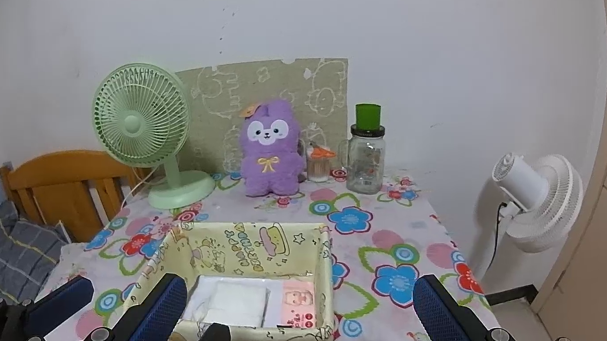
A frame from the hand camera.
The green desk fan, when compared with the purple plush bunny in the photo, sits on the left.
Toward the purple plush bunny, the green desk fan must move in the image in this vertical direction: down.
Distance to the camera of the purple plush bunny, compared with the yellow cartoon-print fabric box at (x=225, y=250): farther.
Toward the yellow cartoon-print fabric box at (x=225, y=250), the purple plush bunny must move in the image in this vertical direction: down.
